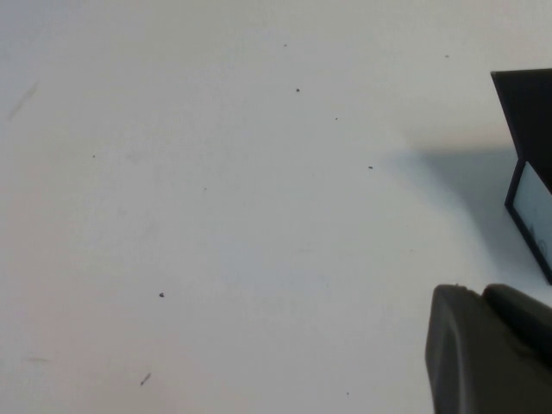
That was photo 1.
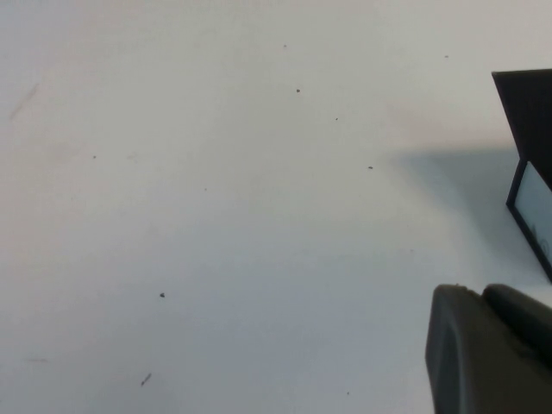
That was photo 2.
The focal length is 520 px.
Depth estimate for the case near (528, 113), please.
Approx. 11.6 in.
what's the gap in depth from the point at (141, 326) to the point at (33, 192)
Approx. 3.2 in.
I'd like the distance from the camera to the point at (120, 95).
Approx. 17.4 in.
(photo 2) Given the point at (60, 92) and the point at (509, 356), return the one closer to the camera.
The point at (509, 356).
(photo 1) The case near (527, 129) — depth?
Approx. 11.4 in.
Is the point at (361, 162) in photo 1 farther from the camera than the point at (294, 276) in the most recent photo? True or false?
True.
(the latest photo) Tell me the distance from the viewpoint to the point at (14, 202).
Approx. 14.0 in.
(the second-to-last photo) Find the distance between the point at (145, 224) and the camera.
Approx. 13.2 in.
